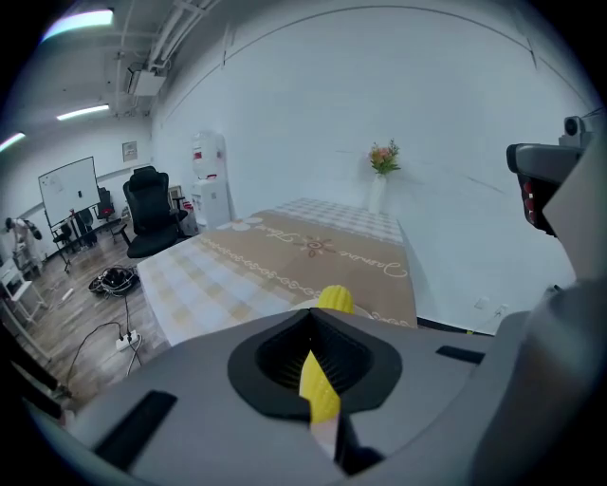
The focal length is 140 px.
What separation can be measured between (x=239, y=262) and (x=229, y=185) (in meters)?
1.309

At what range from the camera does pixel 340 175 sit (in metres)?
0.770

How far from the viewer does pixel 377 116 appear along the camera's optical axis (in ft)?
1.781

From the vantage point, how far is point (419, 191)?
23.32 inches

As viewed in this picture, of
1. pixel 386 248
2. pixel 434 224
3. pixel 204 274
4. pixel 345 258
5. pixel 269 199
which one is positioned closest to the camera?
pixel 204 274

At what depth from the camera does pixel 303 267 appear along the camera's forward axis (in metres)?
0.314

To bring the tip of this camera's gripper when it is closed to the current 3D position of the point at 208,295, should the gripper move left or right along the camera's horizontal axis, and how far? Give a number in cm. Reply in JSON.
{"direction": "left", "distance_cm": 18.2}

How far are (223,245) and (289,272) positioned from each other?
219 mm

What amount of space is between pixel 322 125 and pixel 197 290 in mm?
953

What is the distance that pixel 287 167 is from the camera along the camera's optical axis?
3.011 ft

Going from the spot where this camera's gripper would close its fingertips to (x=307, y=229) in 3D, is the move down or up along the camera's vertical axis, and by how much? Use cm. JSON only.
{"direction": "up", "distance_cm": 9.4}

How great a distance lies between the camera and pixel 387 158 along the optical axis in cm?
52.4

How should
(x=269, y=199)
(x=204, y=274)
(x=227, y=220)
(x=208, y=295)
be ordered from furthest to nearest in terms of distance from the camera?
(x=227, y=220)
(x=269, y=199)
(x=204, y=274)
(x=208, y=295)

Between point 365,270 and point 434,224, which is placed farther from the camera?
point 434,224

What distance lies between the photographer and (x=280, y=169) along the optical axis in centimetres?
95.1

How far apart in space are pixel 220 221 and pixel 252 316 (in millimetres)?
1453

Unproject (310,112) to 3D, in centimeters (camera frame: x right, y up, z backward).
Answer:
(4.4, 77.8, -69.1)

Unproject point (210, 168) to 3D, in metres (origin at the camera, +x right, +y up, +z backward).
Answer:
(-0.900, 0.701, -1.150)

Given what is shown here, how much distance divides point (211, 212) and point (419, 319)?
6.590ft

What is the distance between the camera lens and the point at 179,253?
1.042ft

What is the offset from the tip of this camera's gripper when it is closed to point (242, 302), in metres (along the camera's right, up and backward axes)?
(-0.112, -0.051, -0.111)

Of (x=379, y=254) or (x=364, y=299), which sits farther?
(x=379, y=254)

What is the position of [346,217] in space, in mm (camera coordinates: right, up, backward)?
(193, 103, -616)

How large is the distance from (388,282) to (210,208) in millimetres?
1512

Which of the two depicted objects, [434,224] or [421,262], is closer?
[434,224]

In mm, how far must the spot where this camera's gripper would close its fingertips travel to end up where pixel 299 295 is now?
141

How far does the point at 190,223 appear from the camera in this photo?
1.698 metres
